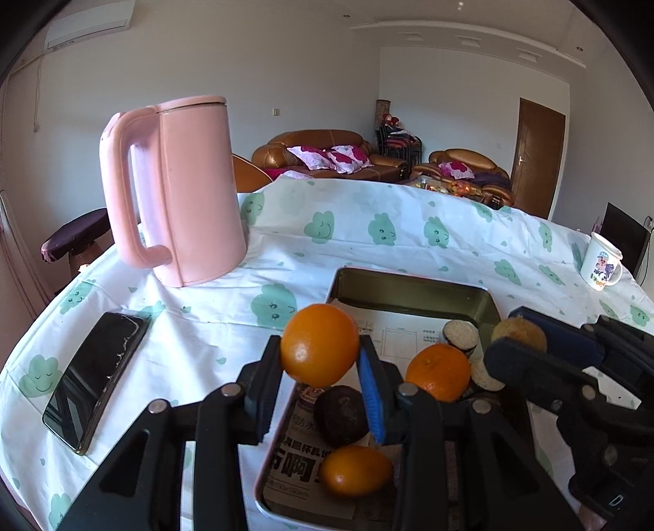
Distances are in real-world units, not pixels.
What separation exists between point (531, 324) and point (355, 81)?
4473mm

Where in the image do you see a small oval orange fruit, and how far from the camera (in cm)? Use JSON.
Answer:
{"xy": [357, 471], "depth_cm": 9.7}

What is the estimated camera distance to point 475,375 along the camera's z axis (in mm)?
142

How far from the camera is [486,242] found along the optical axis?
37.1 centimetres

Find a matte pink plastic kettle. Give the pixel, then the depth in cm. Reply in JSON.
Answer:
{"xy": [192, 192], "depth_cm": 23.0}

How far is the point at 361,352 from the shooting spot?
0.106 meters

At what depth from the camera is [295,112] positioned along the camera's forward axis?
2592mm

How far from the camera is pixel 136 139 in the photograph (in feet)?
0.512

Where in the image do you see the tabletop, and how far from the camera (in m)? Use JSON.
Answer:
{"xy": [409, 229], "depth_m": 0.379}

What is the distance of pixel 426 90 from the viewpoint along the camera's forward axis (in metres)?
3.159

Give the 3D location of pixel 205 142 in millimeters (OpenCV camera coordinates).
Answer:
(-121, -144, 215)

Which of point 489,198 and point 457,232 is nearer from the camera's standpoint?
point 457,232

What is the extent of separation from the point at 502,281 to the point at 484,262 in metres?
0.050

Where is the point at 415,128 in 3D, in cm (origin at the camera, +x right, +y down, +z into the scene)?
(171.4, -272.5, 367.6)

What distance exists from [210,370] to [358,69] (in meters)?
4.603

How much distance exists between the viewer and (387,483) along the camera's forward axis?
96mm

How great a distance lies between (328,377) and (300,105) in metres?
3.360

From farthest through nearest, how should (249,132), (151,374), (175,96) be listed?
(249,132) → (175,96) → (151,374)

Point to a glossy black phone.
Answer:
(96, 378)

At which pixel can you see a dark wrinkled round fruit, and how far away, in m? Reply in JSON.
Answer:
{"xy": [341, 415], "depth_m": 0.128}

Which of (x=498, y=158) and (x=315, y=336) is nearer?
(x=315, y=336)

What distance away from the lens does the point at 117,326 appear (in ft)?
0.639

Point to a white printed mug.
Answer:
(601, 262)
